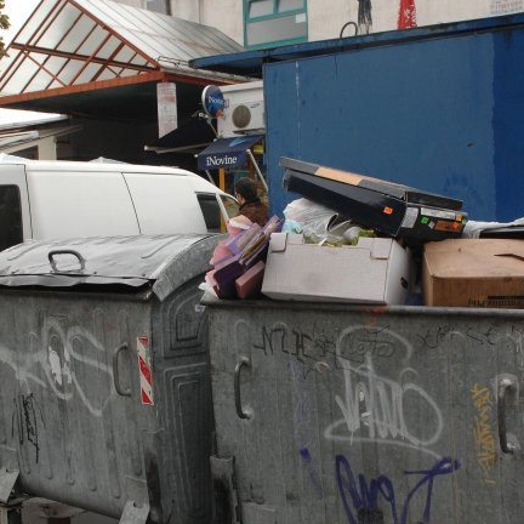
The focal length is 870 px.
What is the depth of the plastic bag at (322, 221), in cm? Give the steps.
Edge pixels: (282, 211), (358, 239)
Physical span: about 31.7 cm
Span in the image = sqrt((358 - 282)^2 + (239 - 211)^2) = 81 px
Depth = focal length * physical span / span in the image = 870 * 31.7 / 81 = 340.5 cm
